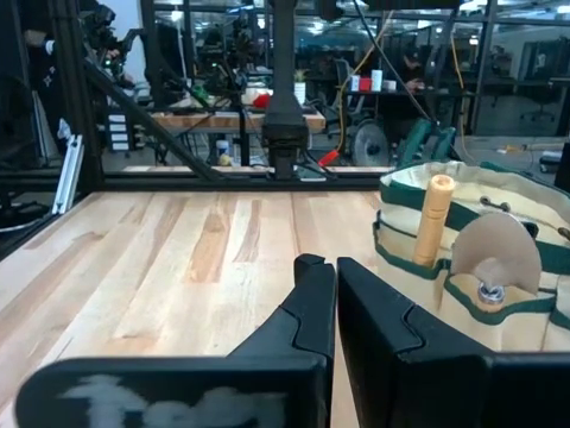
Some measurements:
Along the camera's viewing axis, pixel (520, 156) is 418 centimeters out.
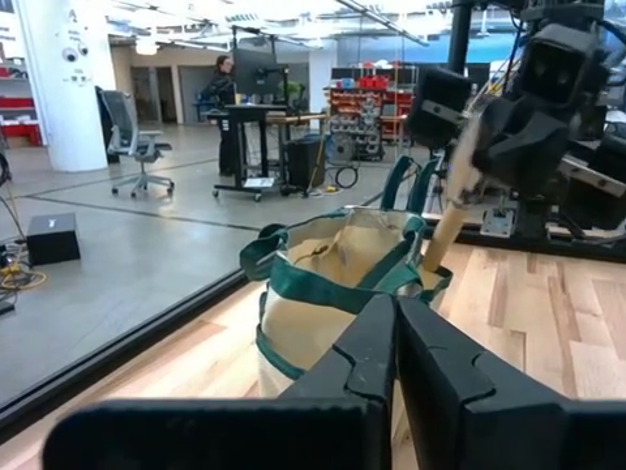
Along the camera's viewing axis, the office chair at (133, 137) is 384 centimeters out.
